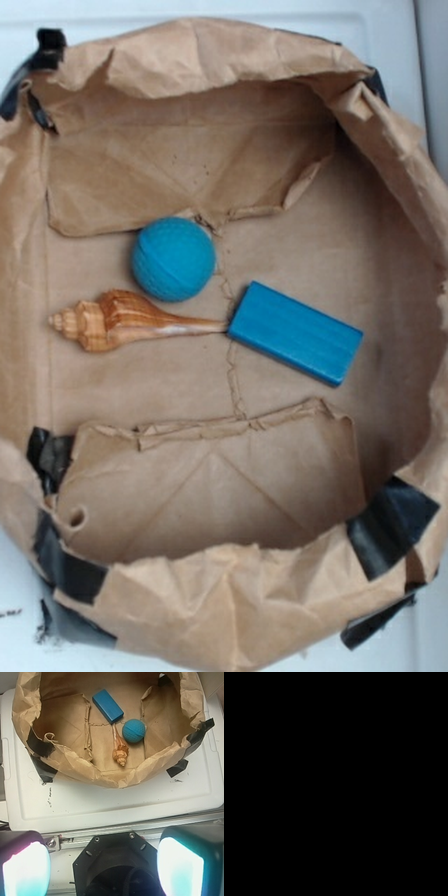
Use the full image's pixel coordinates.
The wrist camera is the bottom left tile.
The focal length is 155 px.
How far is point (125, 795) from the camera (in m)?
0.281
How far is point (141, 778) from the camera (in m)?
0.165
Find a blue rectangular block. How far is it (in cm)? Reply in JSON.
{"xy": [108, 705], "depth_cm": 28.1}
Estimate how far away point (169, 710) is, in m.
0.282
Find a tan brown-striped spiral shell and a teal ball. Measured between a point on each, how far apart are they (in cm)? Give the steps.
Tan brown-striped spiral shell: pixel (119, 751), depth ≈ 26.3 cm
Teal ball: pixel (134, 730), depth ≈ 25.5 cm
Gap across the image ≈ 4.0 cm
Depth gap = 26.3 − 25.5 = 0.8 cm
Straight-line distance = √(gap across the image² + depth gap²) = √(4.0² + 0.8²) = 4.1 cm
